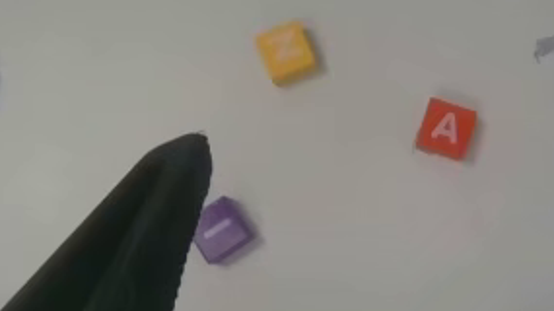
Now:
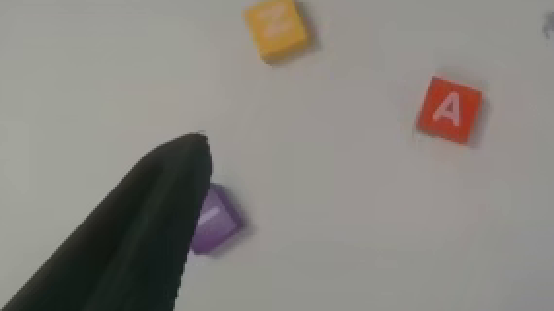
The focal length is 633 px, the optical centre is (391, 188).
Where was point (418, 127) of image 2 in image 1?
[417, 145]
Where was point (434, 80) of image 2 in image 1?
[432, 101]
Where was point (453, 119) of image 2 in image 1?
[450, 137]
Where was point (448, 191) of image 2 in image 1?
[445, 205]
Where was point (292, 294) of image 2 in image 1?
[298, 302]
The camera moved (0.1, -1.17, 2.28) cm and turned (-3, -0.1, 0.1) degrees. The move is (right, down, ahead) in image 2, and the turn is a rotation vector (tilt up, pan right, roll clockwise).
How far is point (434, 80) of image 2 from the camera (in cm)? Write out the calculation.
Same point in image 1: (432, 101)
Lens distortion: small
Without the rotation = (432, 101) rotated by (3, 0.1, -0.1) degrees = (433, 67)
Disparity in y = 67 - 80 = -13 px
Pixels from centre = 67 - 188 = -121 px
Depth = (focal length * move down - pixels from centre * move ahead) / disparity = (633 * (-1.17) - (-121) * 2.28) / (-13) = (-740.61 - (-275.88)) / (-13) = -464.73 / (-13) = 35.7 cm
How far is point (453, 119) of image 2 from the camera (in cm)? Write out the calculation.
Same point in image 1: (450, 137)
Lens distortion: small
Without the rotation = (450, 137) rotated by (3, 0.1, -0.1) degrees = (451, 103)
Disparity in y = 103 - 119 = -16 px
Pixels from centre = 103 - 188 = -85 px
Depth = (focal length * move down - pixels from centre * move ahead) / disparity = (633 * (-1.17) - (-85) * 2.28) / (-16) = (-740.61 - (-193.8)) / (-16) = -546.81 / (-16) = 34.2 cm
